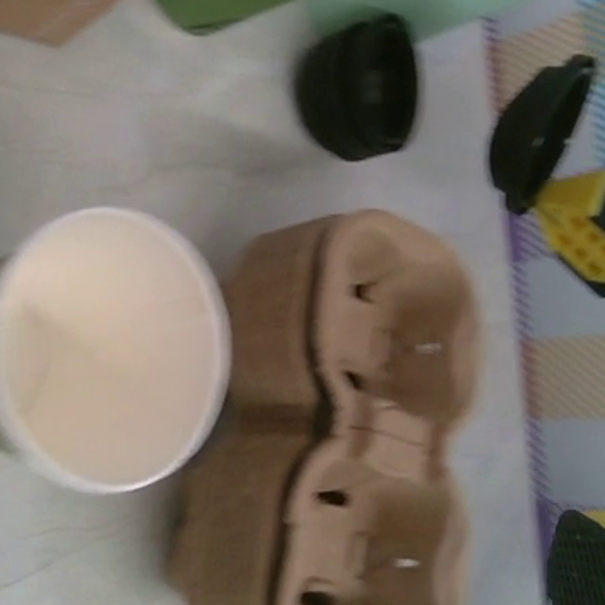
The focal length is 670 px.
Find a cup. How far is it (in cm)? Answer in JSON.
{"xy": [77, 357], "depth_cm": 30.0}
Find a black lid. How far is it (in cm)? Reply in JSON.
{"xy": [537, 124], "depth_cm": 33.9}
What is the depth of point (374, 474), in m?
0.308
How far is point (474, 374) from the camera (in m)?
0.339
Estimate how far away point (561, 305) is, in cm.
71.8
